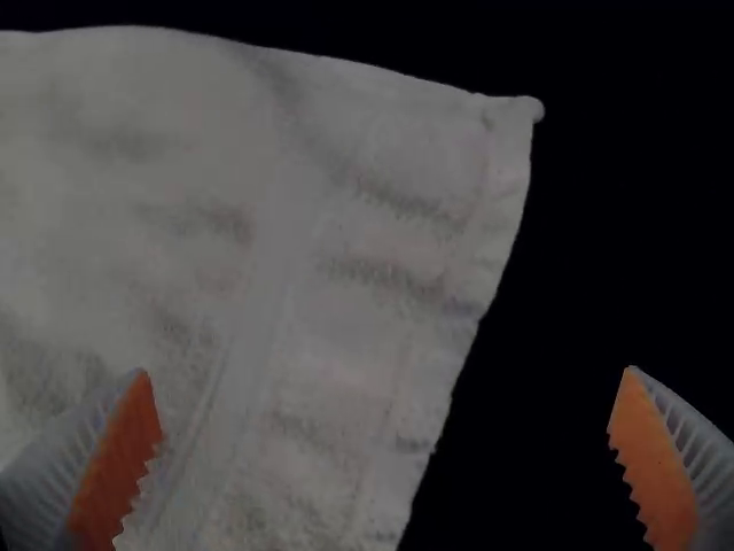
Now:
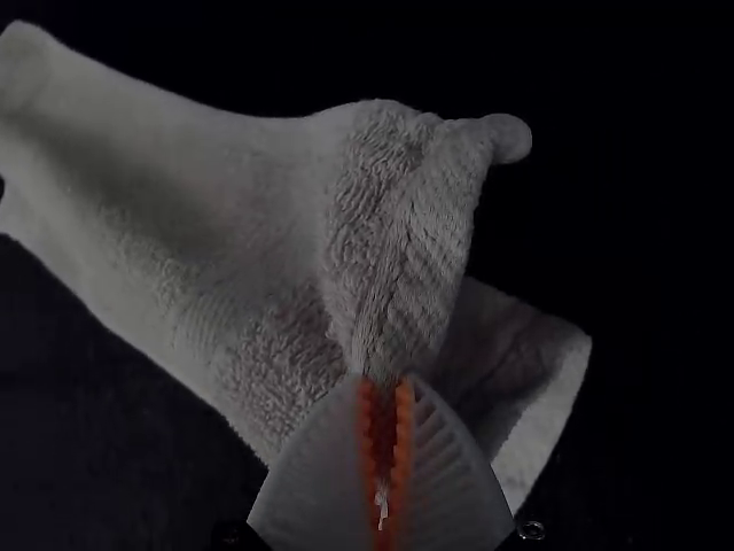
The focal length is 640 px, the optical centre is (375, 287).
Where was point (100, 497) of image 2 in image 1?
out of view
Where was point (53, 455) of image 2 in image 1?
out of view
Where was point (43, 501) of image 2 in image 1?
out of view
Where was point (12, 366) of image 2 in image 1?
out of view
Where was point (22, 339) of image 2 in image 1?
out of view
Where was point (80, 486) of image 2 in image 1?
out of view
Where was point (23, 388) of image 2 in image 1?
out of view
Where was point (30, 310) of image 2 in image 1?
out of view
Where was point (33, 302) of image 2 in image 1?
out of view
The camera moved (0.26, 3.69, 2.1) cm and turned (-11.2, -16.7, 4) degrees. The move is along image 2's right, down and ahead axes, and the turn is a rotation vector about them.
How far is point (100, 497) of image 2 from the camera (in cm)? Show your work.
Same point in image 1: out of view, so can't triangulate
Depth by eye ≈ 31.7 cm
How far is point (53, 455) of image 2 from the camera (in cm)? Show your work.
Same point in image 1: out of view, so can't triangulate
Depth by eye ≈ 35.0 cm
